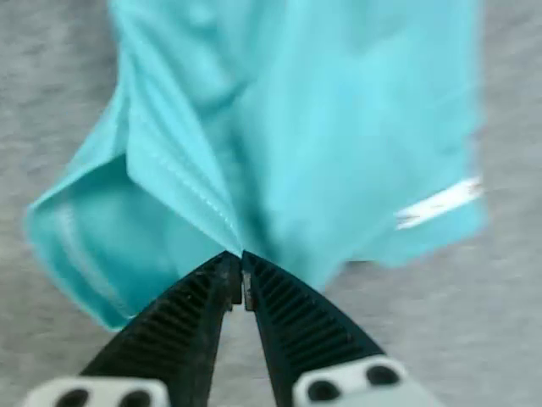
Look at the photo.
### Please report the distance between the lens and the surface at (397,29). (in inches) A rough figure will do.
7 inches

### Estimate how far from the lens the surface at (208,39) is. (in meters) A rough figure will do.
0.15 meters

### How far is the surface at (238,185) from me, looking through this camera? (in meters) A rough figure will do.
0.17 meters

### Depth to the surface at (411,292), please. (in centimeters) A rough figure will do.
26 centimeters

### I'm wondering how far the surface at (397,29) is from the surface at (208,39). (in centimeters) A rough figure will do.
8 centimeters

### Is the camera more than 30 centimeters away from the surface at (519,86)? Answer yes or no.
no

